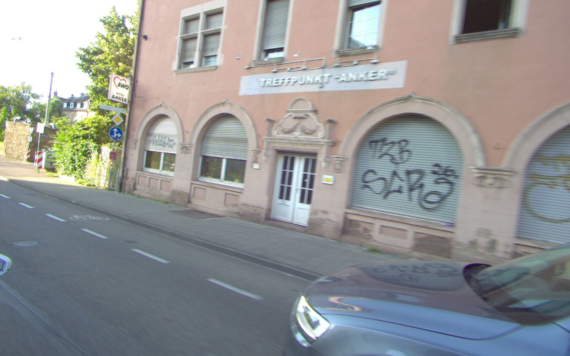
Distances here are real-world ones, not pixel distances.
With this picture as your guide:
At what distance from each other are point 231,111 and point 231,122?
1.43 ft

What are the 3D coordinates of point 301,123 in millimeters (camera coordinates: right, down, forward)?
(449, -1779, 8718)

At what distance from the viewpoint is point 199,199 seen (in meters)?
11.0

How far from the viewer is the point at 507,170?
6.02 meters

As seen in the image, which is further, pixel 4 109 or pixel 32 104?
pixel 32 104

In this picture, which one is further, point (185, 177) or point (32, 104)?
point (32, 104)

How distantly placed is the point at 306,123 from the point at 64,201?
8.83 m

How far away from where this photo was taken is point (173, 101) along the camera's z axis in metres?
11.9

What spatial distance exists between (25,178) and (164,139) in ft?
30.0

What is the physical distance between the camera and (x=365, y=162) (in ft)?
26.0

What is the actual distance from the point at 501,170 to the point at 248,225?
21.3 feet

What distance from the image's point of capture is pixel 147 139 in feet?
43.2

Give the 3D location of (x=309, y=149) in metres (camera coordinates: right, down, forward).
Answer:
(0.67, -1.02, 8.52)

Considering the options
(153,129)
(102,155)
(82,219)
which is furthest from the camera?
(102,155)

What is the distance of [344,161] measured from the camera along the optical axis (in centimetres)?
795

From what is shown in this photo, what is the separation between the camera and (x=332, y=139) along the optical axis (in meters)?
8.17

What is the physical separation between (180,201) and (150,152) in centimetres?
370

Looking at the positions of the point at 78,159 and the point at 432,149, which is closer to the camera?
the point at 432,149

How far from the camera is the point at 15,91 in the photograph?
54073 millimetres

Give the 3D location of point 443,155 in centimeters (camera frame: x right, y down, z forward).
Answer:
(373, -71, 694)

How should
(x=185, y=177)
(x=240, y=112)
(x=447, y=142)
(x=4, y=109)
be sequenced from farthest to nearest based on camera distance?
(x=4, y=109) > (x=185, y=177) > (x=240, y=112) > (x=447, y=142)

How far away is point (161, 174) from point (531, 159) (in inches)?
487

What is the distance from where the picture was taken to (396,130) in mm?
7533
